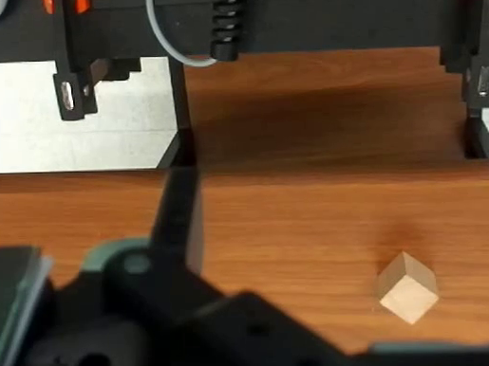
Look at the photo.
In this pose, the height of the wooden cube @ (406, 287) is 30mm.
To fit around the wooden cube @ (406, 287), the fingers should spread 39mm.
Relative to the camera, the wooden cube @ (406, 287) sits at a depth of 462mm.
